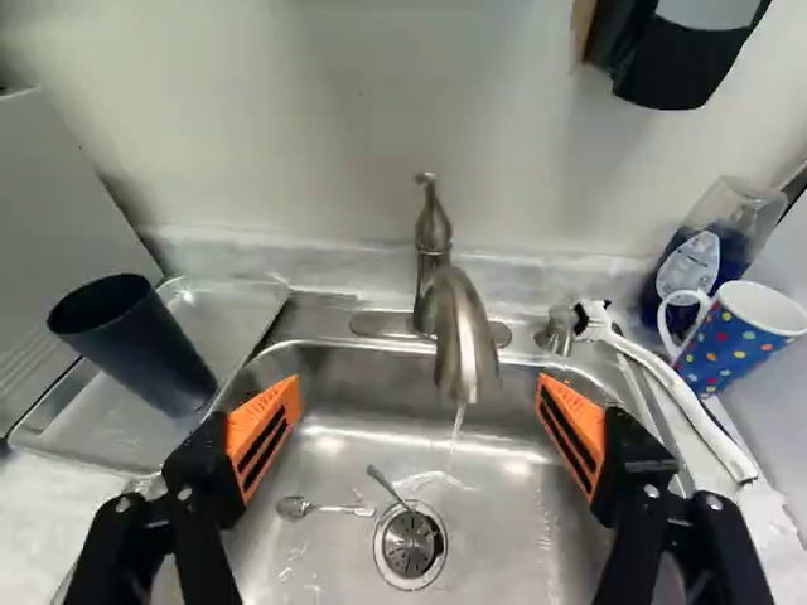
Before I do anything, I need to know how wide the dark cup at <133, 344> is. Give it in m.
Approximately 0.085 m.

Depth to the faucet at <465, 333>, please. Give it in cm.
Approximately 22.2 cm.

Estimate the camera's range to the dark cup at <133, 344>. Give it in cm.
Approximately 29.0 cm.

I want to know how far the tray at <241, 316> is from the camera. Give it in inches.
Approximately 20.1 in.

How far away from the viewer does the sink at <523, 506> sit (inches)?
Approximately 18.9 in.

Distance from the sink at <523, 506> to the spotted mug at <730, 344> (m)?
Approximately 0.362 m.

